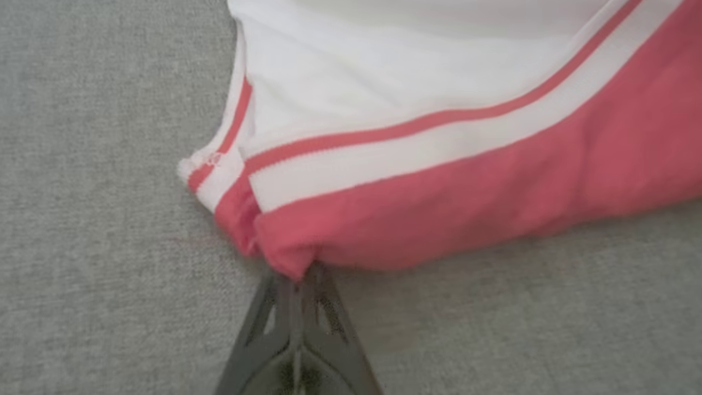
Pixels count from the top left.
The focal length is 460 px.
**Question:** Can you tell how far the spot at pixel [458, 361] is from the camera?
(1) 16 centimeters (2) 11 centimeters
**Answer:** 2

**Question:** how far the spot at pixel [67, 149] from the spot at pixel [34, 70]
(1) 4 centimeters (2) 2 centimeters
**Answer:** 1

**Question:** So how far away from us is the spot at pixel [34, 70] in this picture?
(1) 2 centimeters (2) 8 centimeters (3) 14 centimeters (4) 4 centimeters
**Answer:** 3

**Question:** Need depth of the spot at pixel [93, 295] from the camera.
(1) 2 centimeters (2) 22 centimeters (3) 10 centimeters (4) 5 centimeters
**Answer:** 3

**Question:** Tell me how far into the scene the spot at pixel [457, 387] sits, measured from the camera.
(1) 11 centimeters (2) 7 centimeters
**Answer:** 1

